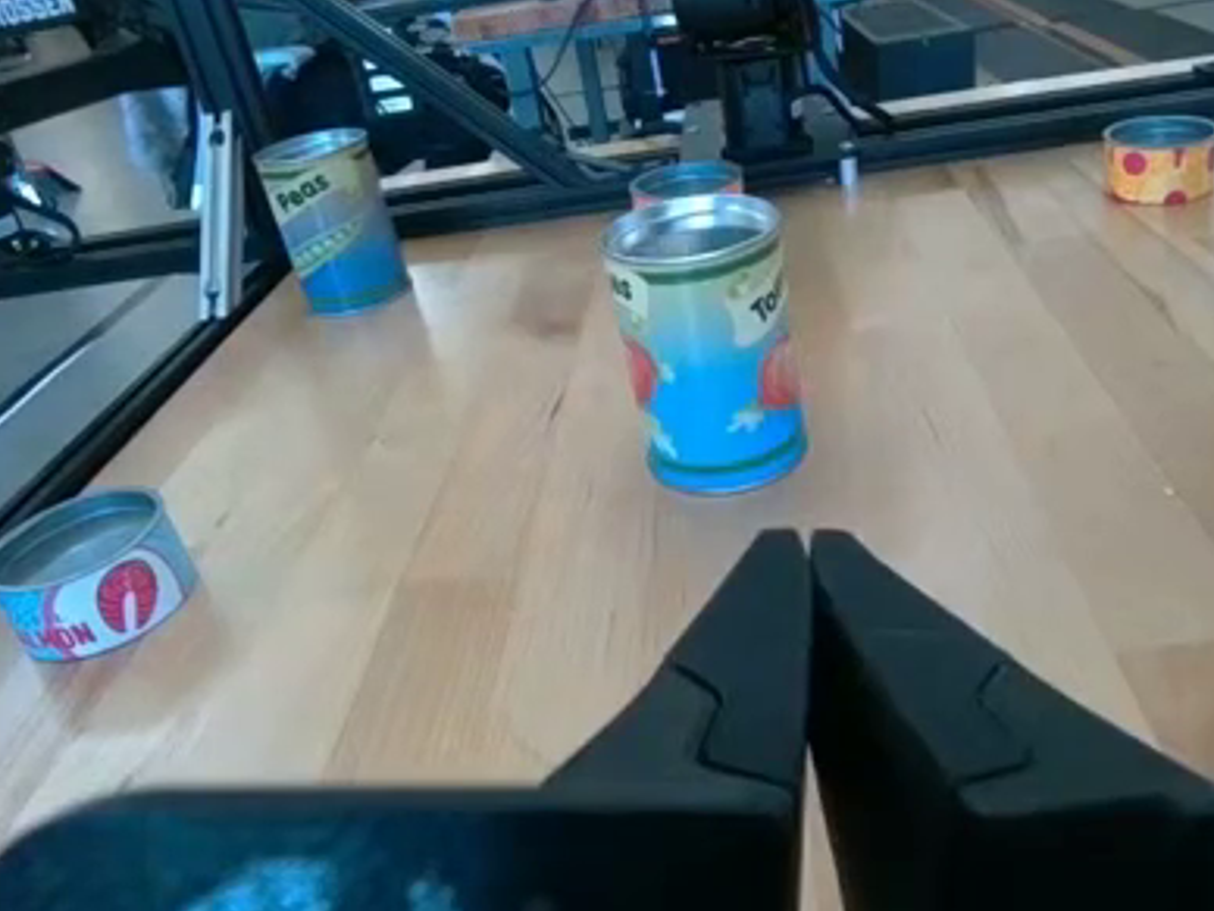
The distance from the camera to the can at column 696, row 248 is 36.9 cm.
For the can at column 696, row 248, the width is 6.1 cm.
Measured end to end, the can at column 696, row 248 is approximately 11.5 cm.
